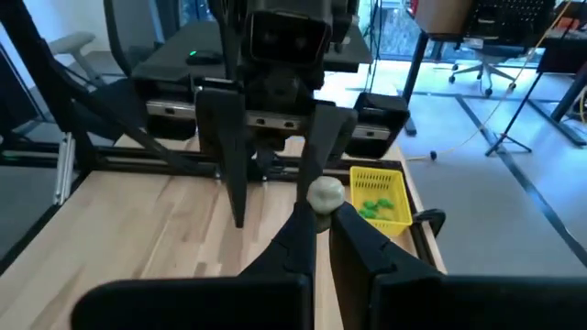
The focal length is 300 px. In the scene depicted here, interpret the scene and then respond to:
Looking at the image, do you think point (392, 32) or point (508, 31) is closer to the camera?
point (508, 31)

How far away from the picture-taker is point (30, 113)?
2239 millimetres

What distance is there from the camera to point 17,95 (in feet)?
6.96

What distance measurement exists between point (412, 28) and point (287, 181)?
3.32 m

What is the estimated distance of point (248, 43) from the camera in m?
0.18

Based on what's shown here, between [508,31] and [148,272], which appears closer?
[148,272]

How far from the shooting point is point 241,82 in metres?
0.20

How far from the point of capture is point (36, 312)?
17.76 inches

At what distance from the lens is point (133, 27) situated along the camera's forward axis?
152.3 cm

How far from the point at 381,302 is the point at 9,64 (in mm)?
2926

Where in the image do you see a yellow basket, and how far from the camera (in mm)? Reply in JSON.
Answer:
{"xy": [378, 194], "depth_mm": 671}

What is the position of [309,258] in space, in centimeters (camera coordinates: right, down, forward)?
(0.2, 2.1, 6.5)

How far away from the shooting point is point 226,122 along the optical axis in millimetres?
184

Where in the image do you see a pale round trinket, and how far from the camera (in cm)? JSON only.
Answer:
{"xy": [323, 194], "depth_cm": 10.1}

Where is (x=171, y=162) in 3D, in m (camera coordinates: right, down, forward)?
(-0.291, -0.005, 0.676)

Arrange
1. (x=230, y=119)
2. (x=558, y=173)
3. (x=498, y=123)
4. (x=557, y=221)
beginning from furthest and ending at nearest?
(x=498, y=123) > (x=558, y=173) > (x=557, y=221) > (x=230, y=119)

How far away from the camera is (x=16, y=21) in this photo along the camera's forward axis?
0.48 meters

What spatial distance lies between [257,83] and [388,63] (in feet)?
11.75

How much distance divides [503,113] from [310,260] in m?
3.31
